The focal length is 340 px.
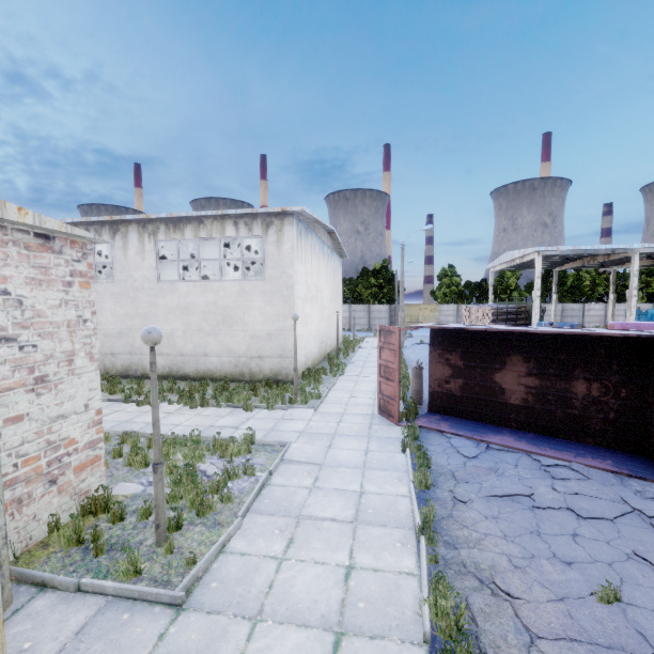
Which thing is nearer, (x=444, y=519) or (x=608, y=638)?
(x=608, y=638)

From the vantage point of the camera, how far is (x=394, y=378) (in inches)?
410

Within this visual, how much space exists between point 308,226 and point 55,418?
15.0 metres

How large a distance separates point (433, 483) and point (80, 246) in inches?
318

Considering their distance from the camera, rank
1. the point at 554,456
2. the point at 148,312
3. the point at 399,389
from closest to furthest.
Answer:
the point at 554,456 < the point at 399,389 < the point at 148,312

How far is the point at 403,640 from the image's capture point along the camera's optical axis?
3.80 m

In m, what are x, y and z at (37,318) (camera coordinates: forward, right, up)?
(5.56, -4.62, 0.12)

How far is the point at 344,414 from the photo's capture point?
1180 cm

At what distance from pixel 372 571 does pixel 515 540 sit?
8.06 ft

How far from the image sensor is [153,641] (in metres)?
3.84

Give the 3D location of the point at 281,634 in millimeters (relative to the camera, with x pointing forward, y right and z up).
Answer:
(3902, -520, -3550)

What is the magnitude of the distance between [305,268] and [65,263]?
41.0ft

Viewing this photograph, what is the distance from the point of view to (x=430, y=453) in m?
8.60

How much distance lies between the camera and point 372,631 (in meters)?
3.92

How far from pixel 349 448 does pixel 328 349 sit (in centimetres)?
1608

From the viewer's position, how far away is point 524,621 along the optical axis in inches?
156

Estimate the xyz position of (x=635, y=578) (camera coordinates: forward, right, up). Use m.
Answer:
(4.59, 4.26, -3.47)

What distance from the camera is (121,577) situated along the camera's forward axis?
4.71m

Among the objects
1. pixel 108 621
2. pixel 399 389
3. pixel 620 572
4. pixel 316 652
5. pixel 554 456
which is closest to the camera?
pixel 316 652

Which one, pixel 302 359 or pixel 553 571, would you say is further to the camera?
pixel 302 359

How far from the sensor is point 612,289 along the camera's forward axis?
38.3 m

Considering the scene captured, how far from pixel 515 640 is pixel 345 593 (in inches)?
78.7
